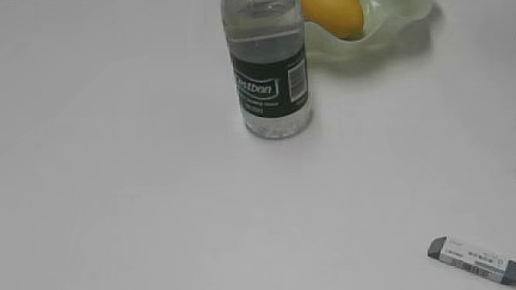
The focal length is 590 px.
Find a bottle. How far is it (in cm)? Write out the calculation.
Location: (262, 16)
Opposite edges: (231, 54), (303, 47)
Apparent size = √((303 - 231)² + (54 - 47)²) = 72 px
Actual size ≈ 5.4 cm
Depth = focal length × actual size / apparent size = 590 × 5.4 / 72 = 44.2 cm
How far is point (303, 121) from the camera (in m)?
0.49
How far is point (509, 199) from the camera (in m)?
0.45
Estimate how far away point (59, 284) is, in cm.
40.6
